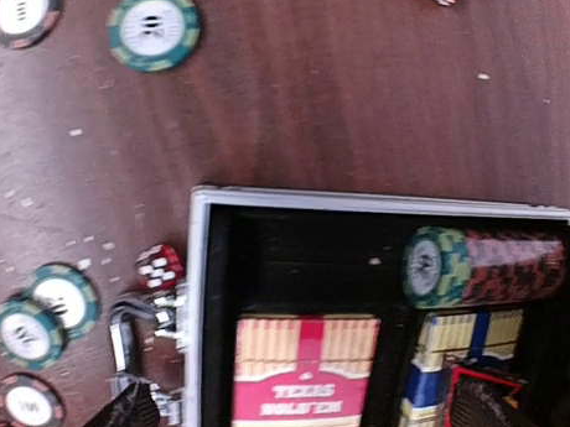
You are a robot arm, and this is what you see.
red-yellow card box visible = true
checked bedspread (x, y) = checked bedspread not found
